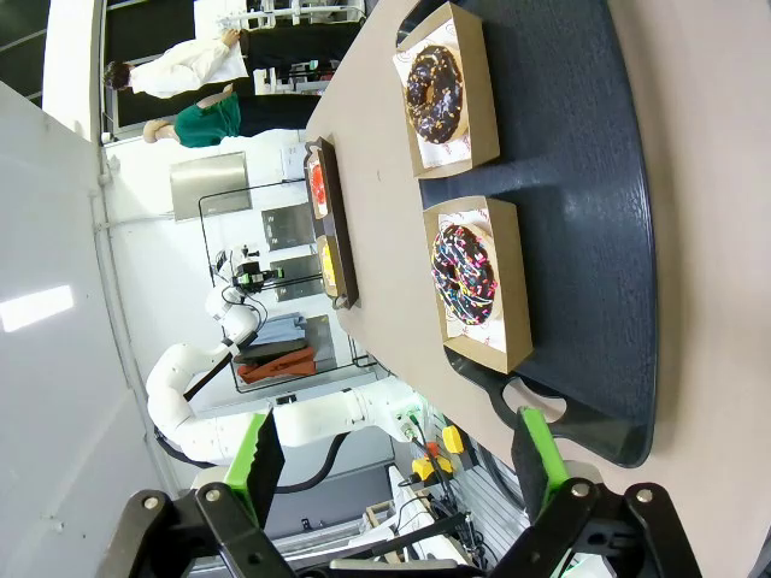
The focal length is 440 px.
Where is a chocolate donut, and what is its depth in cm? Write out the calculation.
Location: (464, 277)
Edges: (447, 227), (479, 323)
Size in the image = sqrt((479 - 447)**2 + (323 - 227)**2) = 101 px
Physical size ~ 9.0 cm
Distance from the camera = focal length * physical size / size in the image = 440 * 9.0 / 101 = 39.2 cm
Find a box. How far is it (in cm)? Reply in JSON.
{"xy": [504, 225], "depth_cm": 33.3}
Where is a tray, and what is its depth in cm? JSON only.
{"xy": [571, 165], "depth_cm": 26.7}
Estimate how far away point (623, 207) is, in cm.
23.3
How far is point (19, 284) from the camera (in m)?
2.004
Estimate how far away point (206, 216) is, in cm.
407.3
